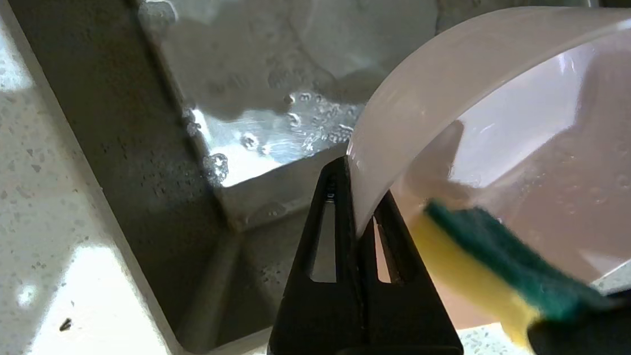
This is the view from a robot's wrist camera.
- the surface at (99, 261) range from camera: 19.2 centimetres
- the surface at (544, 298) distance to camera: 11.0 centimetres
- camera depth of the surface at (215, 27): 38.8 centimetres
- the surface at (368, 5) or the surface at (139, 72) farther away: The surface at (368, 5)
